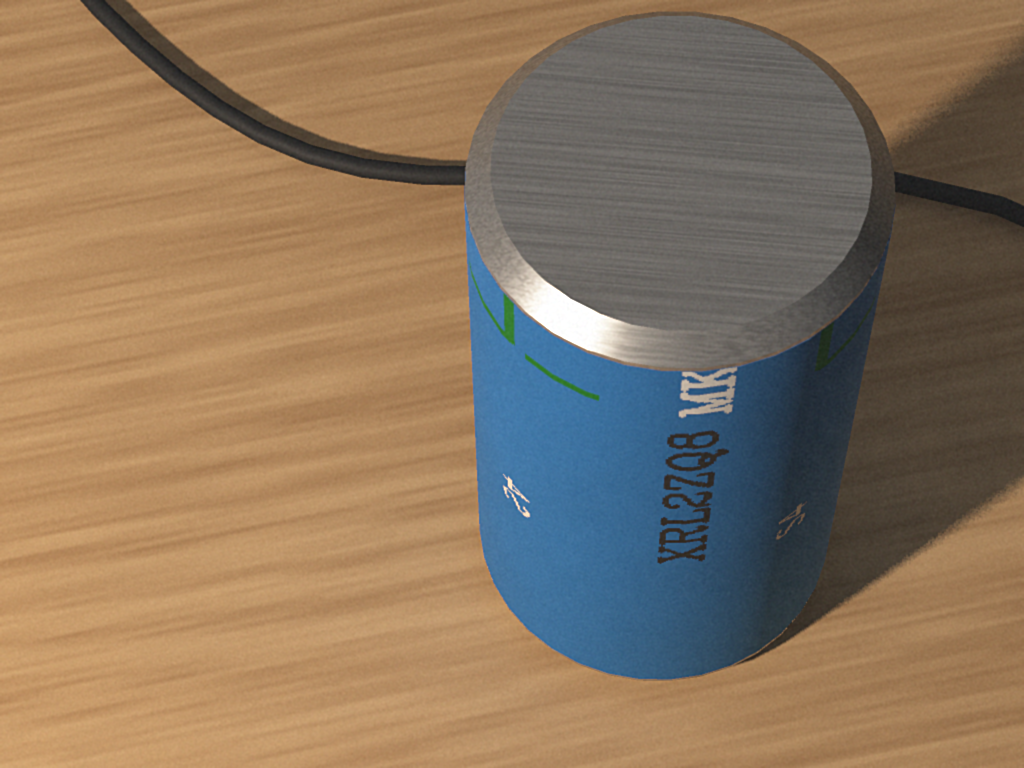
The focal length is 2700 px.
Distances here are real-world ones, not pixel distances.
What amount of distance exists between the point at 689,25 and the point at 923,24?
0.165 m

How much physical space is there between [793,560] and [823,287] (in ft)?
0.281

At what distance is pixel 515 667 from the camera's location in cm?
50.2

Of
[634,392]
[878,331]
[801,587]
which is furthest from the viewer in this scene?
[878,331]

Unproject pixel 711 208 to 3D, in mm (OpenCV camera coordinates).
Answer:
(30, -26, 407)

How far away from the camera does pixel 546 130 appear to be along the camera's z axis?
0.414 metres

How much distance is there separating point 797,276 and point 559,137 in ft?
0.142

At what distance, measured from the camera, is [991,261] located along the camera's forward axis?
1.791 ft

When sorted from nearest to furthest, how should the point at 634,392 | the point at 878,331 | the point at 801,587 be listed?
the point at 634,392
the point at 801,587
the point at 878,331

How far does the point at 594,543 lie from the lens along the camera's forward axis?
453mm

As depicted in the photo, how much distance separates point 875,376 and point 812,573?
0.056 m

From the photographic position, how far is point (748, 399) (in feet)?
1.341

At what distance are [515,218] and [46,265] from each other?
170 millimetres

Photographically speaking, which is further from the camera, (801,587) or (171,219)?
(171,219)

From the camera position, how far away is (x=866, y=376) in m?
0.533

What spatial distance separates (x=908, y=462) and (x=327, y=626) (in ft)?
0.382

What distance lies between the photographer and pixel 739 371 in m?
0.400

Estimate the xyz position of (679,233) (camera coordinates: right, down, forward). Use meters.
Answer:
(0.025, -0.023, 0.405)

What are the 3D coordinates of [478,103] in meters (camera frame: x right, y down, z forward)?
(-0.007, -0.059, 0.567)

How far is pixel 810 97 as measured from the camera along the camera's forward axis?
0.417 meters

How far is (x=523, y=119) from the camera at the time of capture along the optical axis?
415mm

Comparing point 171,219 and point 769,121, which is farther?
point 171,219

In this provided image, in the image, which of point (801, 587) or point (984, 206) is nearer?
point (801, 587)
